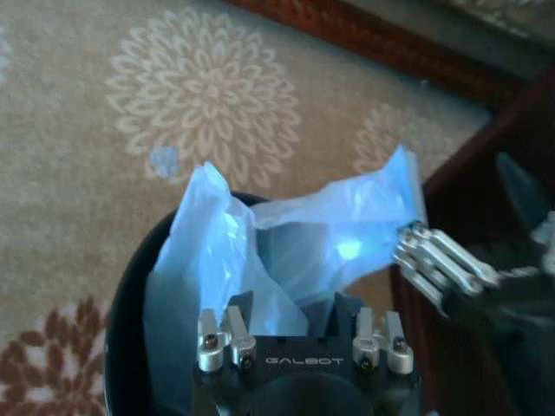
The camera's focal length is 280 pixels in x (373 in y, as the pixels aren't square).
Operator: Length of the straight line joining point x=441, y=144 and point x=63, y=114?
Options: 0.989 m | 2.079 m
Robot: 0.989 m
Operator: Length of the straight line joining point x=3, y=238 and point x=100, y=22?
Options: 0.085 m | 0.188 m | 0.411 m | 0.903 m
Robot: 0.411 m
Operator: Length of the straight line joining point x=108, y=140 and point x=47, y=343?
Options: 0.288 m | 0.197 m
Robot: 0.288 m
